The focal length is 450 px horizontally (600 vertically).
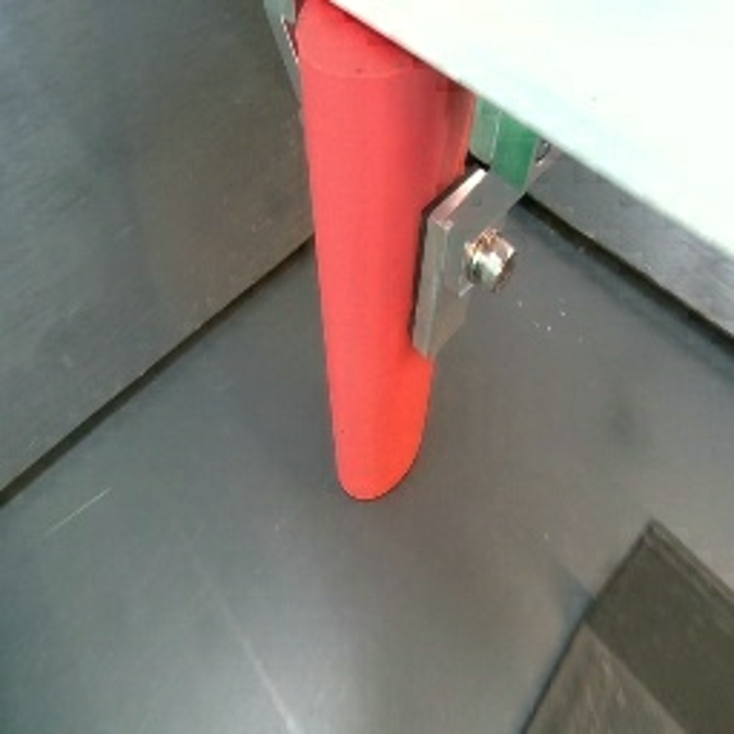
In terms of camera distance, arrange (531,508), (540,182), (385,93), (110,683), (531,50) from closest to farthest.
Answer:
(531,50) < (385,93) < (110,683) < (531,508) < (540,182)

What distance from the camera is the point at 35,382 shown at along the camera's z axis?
0.688 ft

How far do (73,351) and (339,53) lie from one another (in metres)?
0.186

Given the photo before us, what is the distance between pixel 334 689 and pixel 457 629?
5.3cm

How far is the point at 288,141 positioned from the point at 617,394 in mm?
211

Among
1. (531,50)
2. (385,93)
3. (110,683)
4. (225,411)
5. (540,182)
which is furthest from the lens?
(540,182)

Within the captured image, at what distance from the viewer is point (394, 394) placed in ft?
0.536

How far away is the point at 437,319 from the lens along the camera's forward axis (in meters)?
0.135

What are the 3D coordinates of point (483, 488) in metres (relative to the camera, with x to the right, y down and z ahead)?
(0.058, 0.042, 0.210)

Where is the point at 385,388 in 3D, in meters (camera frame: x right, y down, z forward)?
(0.010, 0.005, 0.160)

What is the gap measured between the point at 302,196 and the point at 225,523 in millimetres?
150

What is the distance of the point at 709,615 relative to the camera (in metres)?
0.154

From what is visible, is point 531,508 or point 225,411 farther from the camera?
point 225,411

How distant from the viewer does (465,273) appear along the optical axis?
0.406 ft

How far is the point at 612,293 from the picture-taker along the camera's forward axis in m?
0.260

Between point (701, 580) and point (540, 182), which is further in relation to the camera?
point (540, 182)

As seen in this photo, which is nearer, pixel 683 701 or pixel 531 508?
pixel 683 701

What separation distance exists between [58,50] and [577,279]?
28.6 centimetres

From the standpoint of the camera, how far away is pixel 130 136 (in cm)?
22.4

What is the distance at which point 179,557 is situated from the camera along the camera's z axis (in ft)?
0.653

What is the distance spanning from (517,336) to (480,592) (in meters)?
0.109

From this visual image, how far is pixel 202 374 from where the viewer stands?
24.3 cm

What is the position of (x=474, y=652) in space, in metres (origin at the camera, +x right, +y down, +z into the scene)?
(0.047, 0.085, 0.179)
